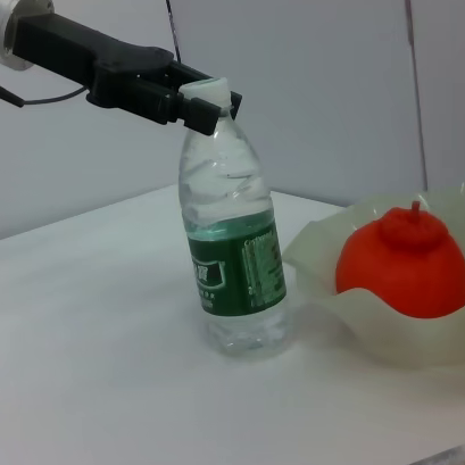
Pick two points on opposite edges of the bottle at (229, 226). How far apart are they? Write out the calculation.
Actual span ≈ 17.8 cm
Opposite edges: (205, 80), (251, 352)
Span in the image = sqrt((251 - 205)^2 + (352 - 80)^2) = 276 px
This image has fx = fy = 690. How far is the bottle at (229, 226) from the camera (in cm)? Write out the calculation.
Depth = focal length * actual span / span in the image = 690 * 17.8 / 276 = 44.5 cm
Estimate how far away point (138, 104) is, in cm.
42.4
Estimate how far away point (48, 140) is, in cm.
88.3
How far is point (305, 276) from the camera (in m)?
0.47
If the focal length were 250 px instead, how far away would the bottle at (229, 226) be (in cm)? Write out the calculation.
Depth = focal length * actual span / span in the image = 250 * 17.8 / 276 = 16.1 cm
